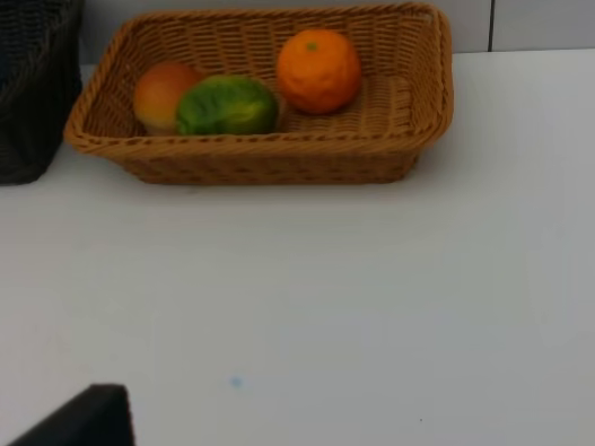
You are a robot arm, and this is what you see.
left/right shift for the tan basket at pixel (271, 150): 6 cm to the left.
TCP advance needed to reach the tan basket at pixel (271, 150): 38 cm.
